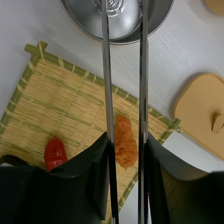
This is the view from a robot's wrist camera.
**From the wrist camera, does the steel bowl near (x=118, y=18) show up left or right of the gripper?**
Left.

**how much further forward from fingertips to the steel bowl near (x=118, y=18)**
152mm.

